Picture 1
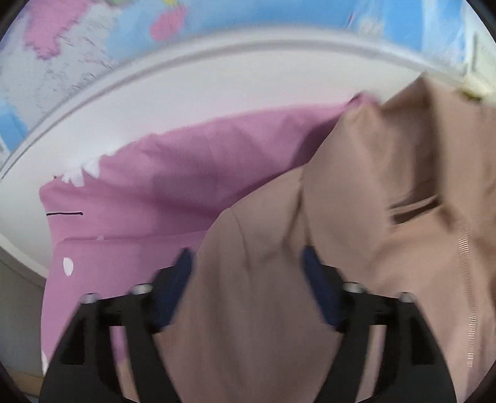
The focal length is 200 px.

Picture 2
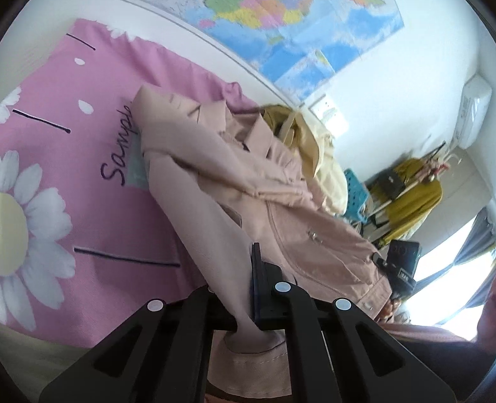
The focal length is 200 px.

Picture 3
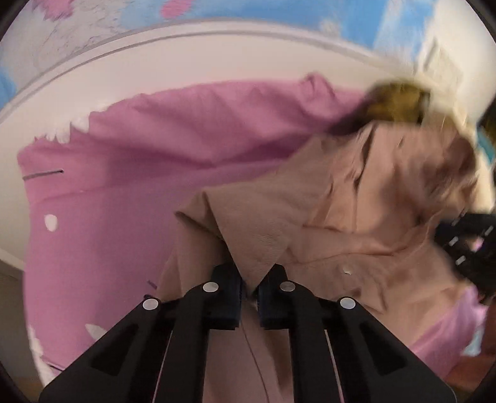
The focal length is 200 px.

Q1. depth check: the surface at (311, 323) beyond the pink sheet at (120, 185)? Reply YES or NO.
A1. NO

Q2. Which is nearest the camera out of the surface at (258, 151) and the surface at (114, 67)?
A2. surface at (114, 67)

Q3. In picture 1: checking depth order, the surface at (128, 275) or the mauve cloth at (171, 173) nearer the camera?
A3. surface at (128, 275)

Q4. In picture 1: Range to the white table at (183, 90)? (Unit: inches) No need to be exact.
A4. 7

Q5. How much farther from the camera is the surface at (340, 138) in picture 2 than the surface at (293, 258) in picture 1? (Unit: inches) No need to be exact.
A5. 23

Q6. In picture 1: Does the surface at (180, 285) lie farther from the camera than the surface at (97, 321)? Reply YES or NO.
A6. YES

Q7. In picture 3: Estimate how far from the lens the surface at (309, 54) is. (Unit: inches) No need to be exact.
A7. 7

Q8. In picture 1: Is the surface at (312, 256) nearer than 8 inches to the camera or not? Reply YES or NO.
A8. YES

